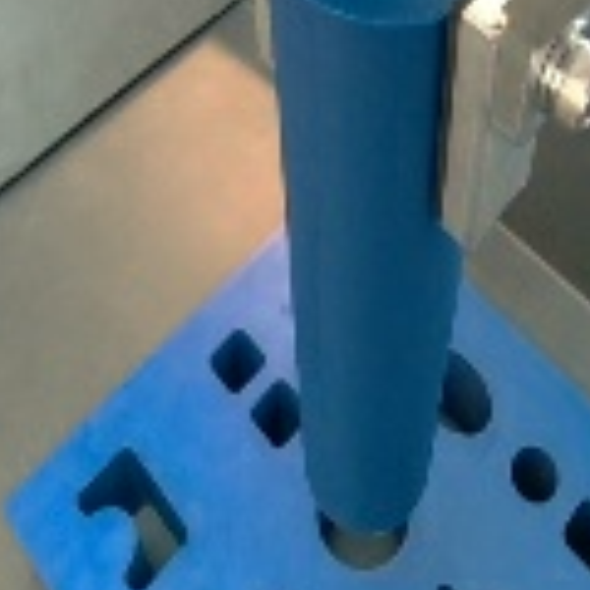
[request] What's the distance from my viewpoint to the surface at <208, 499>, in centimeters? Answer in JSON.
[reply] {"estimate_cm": 35.8}
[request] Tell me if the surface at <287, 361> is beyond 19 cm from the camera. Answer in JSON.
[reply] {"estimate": true}
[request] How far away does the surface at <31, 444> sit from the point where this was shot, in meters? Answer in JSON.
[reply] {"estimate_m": 0.433}
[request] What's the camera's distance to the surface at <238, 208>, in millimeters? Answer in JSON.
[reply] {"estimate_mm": 502}
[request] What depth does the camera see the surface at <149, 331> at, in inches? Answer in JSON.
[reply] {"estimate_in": 18.2}
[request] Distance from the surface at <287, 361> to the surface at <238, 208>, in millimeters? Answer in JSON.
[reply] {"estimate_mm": 136}
